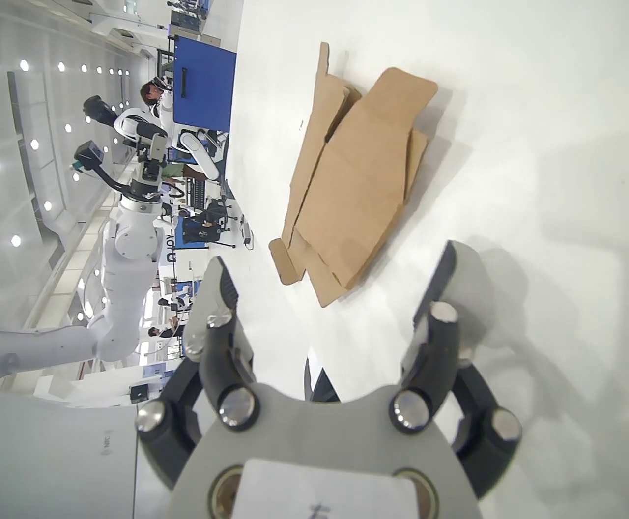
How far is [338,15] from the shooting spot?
0.698ft

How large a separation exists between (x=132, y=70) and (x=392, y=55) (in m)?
7.777

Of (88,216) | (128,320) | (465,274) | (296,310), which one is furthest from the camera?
(88,216)

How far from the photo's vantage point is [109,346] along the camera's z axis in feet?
1.834

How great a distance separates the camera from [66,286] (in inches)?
187.43

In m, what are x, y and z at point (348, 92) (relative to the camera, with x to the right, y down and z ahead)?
(0.020, -0.111, 0.171)

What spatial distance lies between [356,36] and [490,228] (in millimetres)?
191

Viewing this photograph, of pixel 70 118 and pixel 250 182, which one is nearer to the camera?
pixel 250 182

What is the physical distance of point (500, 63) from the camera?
10.5cm

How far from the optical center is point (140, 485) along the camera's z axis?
289 mm

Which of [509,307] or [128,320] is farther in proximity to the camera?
[128,320]

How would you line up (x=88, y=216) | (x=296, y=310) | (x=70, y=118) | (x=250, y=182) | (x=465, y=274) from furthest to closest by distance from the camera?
(x=88, y=216) > (x=70, y=118) > (x=250, y=182) > (x=296, y=310) > (x=465, y=274)

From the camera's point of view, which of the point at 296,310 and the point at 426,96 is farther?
the point at 296,310

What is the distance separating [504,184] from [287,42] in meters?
0.348

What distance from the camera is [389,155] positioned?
0.463 ft

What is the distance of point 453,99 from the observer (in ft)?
0.408

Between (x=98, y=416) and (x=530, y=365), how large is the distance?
564 mm

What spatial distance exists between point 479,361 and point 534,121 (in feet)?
0.363

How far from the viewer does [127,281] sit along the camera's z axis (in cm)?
51.9

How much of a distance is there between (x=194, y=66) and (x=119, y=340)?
4.260ft

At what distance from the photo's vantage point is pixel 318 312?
24.2 centimetres

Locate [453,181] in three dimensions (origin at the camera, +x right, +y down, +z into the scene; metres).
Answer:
(0.070, -0.034, 0.125)

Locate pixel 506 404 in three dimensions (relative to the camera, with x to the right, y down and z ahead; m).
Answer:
(0.084, 0.073, 0.103)
